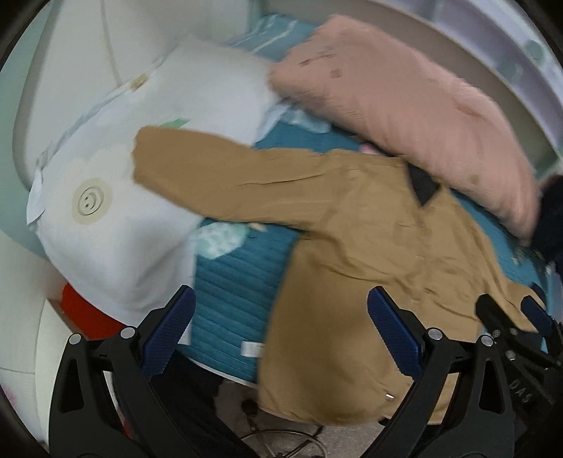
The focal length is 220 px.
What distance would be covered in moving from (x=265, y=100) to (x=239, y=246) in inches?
12.92

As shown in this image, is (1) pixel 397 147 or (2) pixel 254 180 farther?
(1) pixel 397 147

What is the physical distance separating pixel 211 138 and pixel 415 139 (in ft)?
1.46

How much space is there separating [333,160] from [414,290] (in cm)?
28.7

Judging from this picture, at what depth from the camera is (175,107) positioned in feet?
1.11

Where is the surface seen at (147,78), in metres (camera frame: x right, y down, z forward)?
(-0.319, -0.354, 0.347)

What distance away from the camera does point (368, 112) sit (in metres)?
0.41

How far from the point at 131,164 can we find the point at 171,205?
0.343ft

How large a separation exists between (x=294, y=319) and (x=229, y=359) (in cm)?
11.3

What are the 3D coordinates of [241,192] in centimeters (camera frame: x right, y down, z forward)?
(-6.7, -5.9, 34.9)

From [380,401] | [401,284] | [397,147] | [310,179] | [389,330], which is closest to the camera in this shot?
[389,330]

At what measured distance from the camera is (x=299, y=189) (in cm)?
36.6

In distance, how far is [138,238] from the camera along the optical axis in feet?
0.85

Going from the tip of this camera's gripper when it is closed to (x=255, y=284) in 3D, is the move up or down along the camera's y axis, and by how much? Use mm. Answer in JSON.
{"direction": "down", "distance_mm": 48}

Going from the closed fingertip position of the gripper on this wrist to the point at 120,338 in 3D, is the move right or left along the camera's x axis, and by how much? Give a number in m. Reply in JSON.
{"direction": "left", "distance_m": 0.062}

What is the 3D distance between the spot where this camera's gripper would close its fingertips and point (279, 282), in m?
0.20

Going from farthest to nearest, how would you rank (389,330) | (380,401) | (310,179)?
(310,179), (380,401), (389,330)

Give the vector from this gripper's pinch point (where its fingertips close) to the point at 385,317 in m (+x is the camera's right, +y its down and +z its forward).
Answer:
(0.051, 0.009, -0.040)

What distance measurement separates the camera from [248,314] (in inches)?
11.61

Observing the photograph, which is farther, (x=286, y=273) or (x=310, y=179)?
(x=310, y=179)

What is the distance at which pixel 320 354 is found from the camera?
0.26 m

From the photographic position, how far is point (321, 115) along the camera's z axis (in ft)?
1.56

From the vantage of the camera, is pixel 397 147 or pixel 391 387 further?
pixel 397 147

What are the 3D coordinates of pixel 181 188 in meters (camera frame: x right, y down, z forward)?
(-0.158, -0.062, 0.309)

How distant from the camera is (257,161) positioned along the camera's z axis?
37.5 centimetres

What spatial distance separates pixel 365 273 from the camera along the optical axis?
0.32m

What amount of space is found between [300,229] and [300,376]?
0.23 meters
